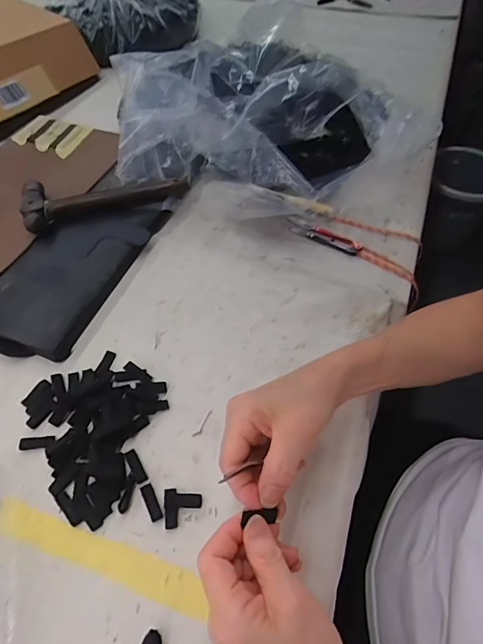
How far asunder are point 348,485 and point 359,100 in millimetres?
524

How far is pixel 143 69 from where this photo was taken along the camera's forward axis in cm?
56.5

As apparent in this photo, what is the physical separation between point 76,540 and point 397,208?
0.519 meters

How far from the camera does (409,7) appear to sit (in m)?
0.919

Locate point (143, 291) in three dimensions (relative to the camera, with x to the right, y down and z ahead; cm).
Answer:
(-10.8, -3.3, 45.7)

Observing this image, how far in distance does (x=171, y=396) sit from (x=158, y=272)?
0.517 ft

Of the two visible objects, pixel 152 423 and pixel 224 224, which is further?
pixel 224 224

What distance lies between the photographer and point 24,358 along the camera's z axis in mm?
405

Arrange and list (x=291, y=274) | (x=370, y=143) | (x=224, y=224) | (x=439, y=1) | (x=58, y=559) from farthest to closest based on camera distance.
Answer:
1. (x=439, y=1)
2. (x=370, y=143)
3. (x=224, y=224)
4. (x=291, y=274)
5. (x=58, y=559)

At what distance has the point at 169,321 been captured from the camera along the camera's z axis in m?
0.433

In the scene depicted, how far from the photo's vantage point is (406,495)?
43.8cm

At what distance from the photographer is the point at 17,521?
32.1 centimetres

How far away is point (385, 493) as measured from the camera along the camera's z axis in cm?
46.2

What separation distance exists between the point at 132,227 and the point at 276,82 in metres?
0.263

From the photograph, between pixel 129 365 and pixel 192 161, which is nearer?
pixel 129 365

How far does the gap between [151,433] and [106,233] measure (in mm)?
253

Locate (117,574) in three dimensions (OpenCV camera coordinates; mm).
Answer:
(-91, 185, 303)

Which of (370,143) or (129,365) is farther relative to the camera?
(370,143)

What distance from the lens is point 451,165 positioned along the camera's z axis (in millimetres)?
1417

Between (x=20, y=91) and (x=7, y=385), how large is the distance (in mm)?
524

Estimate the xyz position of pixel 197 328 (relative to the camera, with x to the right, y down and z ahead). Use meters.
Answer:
(-0.045, 0.007, 0.427)

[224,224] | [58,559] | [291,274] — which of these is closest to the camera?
[58,559]

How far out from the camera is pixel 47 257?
465mm
